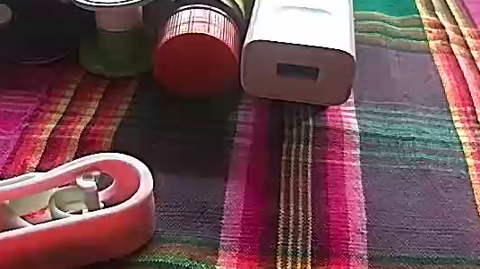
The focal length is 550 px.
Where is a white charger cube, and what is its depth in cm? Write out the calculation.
Pixel: (296, 56)
Edge pixels: (246, 34), (354, 50)
Span in pixels = sqrt((354 - 246)^2 + (50 - 34)^2) = 109 px
Real span: about 3.1 cm
Depth = focal length * real span / span in pixels = 550 * 3.1 / 109 = 15.6 cm
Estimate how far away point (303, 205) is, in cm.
15.1
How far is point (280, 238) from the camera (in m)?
0.143
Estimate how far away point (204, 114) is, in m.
0.179
